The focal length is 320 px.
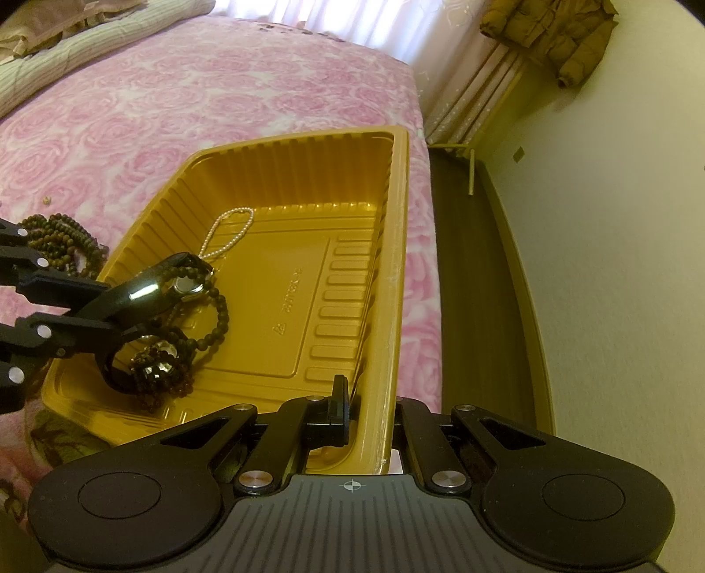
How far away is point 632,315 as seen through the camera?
0.746m

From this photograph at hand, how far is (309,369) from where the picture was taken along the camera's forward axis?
0.621 feet

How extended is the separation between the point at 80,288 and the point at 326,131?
8.59 inches

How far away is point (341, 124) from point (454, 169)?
1.542 meters

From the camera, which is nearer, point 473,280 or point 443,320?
point 443,320

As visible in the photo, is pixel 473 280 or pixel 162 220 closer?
pixel 162 220

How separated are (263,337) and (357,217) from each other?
0.417ft

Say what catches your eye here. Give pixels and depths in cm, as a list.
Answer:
- yellow tray (273, 176): 27.5 cm

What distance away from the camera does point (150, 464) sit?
0.051 meters

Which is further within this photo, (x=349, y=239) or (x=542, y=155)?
(x=542, y=155)

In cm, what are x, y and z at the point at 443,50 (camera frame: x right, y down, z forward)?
(47.8, -133.0, 129.0)

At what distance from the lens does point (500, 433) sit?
6.9 cm

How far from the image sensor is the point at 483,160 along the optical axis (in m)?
1.834

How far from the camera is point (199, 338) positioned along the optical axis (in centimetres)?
20.9

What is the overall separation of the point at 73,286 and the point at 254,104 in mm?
470

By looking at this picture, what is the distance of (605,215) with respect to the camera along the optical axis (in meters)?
0.917

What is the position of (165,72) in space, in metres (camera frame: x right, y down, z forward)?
(-0.386, -0.482, 0.469)

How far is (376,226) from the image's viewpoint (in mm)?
255
